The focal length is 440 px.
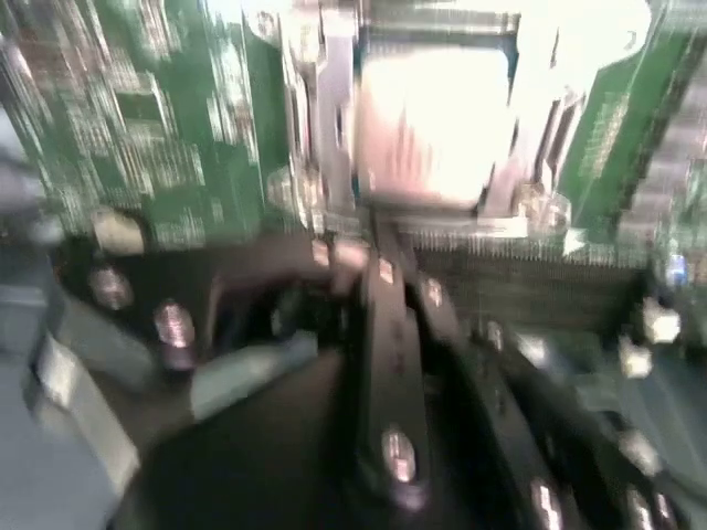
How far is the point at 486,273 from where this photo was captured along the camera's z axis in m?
0.17

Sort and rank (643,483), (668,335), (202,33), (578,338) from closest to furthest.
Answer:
(643,483) → (202,33) → (668,335) → (578,338)

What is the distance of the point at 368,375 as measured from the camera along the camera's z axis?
0.246 ft

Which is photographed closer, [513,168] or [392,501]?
[392,501]

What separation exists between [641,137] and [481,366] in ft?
0.29

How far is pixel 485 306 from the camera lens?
17.6 centimetres

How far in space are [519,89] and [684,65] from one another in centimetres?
4.2

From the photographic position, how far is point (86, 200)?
17.1 centimetres

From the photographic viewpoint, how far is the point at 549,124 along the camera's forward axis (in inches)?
4.83

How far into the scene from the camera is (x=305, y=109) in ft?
0.43

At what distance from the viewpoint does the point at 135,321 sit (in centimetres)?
6.7

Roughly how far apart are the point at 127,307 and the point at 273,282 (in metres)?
0.03

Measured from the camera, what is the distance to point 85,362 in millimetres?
69

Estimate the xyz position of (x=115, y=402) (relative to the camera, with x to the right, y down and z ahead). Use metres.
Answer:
(-0.036, 0.021, 0.066)

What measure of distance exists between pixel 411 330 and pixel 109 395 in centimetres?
5.7

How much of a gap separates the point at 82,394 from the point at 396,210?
105mm

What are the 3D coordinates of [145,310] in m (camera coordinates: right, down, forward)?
(-0.033, 0.008, 0.070)

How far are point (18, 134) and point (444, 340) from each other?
0.544 ft

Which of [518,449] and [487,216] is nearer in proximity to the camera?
[518,449]

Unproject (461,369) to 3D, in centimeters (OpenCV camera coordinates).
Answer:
(2.3, 2.2, 9.1)

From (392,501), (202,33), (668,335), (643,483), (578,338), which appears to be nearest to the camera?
(392,501)

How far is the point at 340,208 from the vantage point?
150mm
